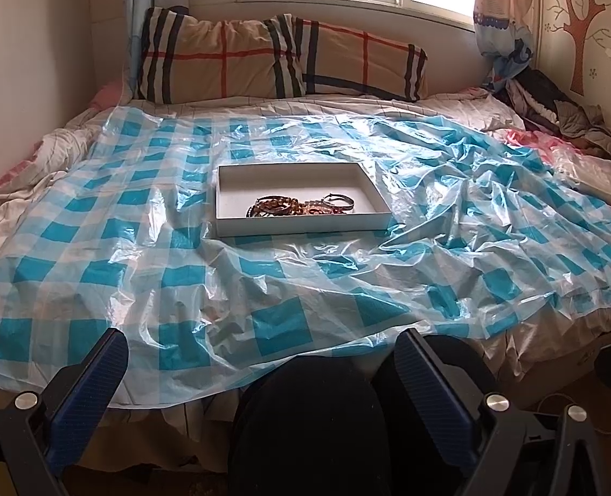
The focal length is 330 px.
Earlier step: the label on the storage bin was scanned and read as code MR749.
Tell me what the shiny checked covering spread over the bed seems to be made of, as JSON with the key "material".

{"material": "thin plastic"}

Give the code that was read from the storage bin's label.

MR749

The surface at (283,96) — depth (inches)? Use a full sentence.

From the lens, the surface at (283,96) is about 45.7 inches away.

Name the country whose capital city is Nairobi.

Nairobi is the capital of Kenya.

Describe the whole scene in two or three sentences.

A bed is covered with a shiny blue and white checked sheet, and a shallow white box holding a small pile of bracelet-like items sits on it. Two striped tan pillows lean at the far end beneath a window. Dark gripper fingers with blue inner surfaces show at the bottom of the view.

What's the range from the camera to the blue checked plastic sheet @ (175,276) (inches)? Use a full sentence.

The camera's distance to the blue checked plastic sheet @ (175,276) comes out to 15.9 inches.

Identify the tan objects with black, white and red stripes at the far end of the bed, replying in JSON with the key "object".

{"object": "pillows"}

